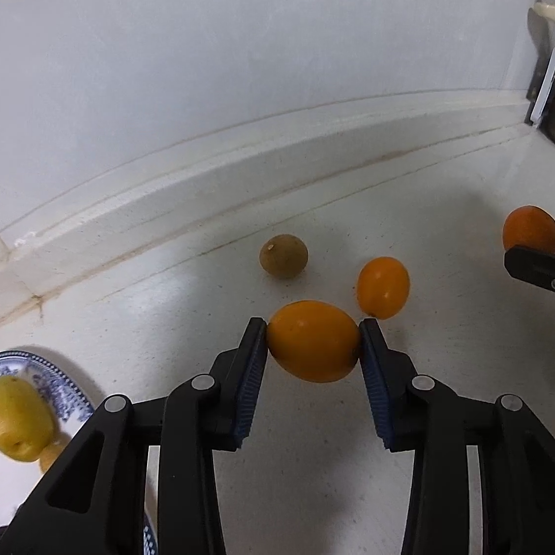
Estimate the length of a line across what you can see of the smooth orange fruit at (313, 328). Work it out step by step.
Physical span ≈ 3.0 cm
Opposite edges: (313, 300), (313, 381)
Apparent span = 381 − 300 = 81 px
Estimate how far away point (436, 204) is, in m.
0.240
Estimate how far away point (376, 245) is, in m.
0.207
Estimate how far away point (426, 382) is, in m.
0.070
